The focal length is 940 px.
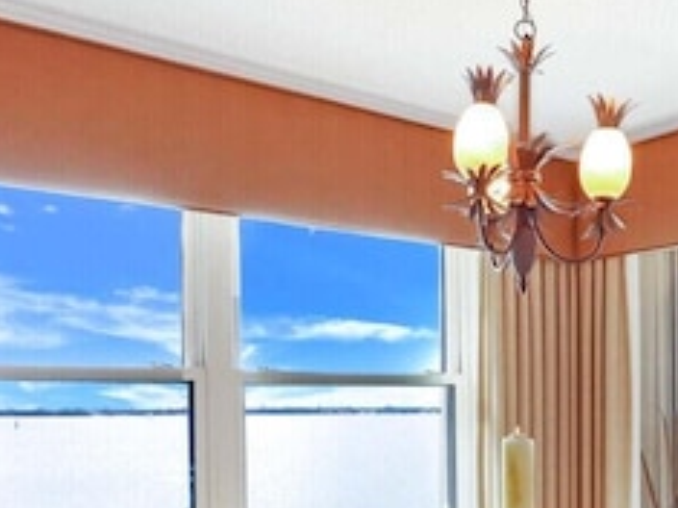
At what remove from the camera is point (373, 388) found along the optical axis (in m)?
3.91

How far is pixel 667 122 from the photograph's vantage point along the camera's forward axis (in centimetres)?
391

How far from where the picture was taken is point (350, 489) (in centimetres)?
382

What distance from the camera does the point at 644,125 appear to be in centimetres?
398

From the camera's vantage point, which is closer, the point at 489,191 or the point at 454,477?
the point at 489,191

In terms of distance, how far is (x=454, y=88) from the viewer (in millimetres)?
3666

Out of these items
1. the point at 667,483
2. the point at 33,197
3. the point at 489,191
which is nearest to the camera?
the point at 489,191

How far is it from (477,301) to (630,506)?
45.8 inches

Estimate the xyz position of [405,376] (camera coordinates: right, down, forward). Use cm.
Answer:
(29, 53, 396)

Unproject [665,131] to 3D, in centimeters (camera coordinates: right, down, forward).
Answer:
(140, -52, 394)

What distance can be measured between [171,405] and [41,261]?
656 mm

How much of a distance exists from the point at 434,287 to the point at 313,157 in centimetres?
85

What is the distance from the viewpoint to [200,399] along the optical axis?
3.49 metres

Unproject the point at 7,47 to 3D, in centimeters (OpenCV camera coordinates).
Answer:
(-98, -60, 313)

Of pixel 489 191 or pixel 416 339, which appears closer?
pixel 489 191

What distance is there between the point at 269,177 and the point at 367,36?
66 centimetres

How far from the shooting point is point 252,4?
119 inches

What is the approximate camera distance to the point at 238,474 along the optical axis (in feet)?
11.6

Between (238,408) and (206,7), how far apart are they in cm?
141

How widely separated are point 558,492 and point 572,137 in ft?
5.19

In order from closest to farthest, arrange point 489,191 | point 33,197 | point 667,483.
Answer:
point 489,191, point 33,197, point 667,483

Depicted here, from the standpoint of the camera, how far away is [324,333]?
3814 millimetres

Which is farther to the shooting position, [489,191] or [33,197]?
[33,197]
